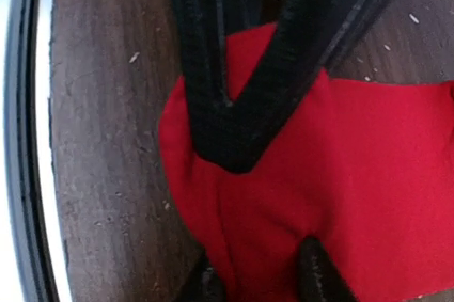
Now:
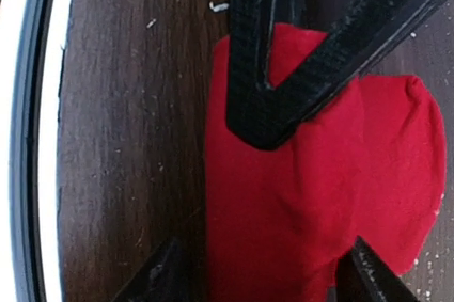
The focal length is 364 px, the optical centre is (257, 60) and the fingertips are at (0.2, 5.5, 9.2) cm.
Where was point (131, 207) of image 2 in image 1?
[141, 251]
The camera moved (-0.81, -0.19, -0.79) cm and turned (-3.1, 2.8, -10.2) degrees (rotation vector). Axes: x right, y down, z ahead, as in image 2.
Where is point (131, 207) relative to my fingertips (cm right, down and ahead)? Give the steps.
In image 1: (141, 251)
Lens distortion: too large to triangulate
Depth by eye: about 9.9 cm
Right of the camera: about -3.8 cm
Down from the camera: about 4.4 cm
From the fingertips = (right, down, depth) - fingertips = (-3.8, 4.4, 9.9) - (0.2, 5.5, 9.2) = (-4.0, -1.1, 0.7) cm
Between the fingers? maybe
